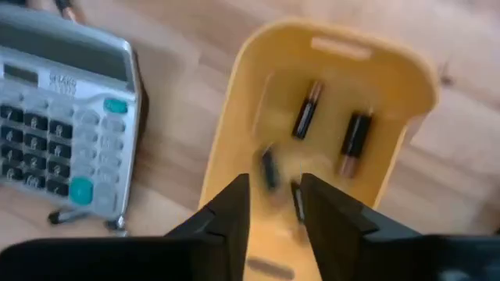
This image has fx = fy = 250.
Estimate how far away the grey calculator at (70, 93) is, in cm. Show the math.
True size: about 14.3 cm
Edges: (70, 22), (70, 208)
Size in the image = 208 - 22 = 186 px
Depth = focal length * true size / size in the image = 250 * 14.3 / 186 = 19.2 cm
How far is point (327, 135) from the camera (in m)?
0.186
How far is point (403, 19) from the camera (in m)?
0.169
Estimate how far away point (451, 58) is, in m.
0.169
